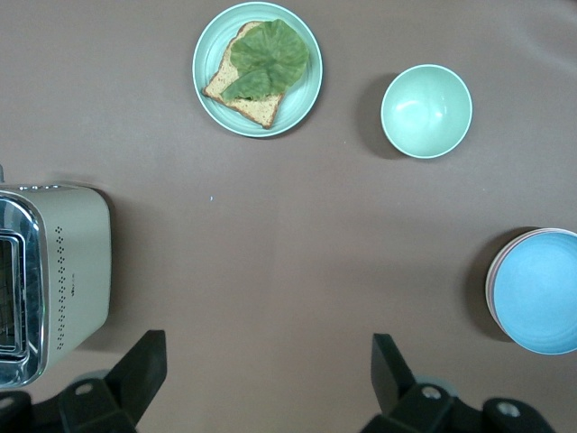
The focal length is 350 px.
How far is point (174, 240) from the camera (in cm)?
59.0
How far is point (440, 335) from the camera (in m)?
0.609
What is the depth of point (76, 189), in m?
0.525
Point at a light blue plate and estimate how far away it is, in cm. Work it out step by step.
Pixel: (299, 99)
Edge pixels: (210, 22), (304, 116)
Span in the image = sqrt((304 - 210)^2 + (116 - 22)^2) = 133 px
True span ≈ 20.1 cm
Distance = focal length * true span / span in the image = 350 * 20.1 / 133 = 52.9 cm
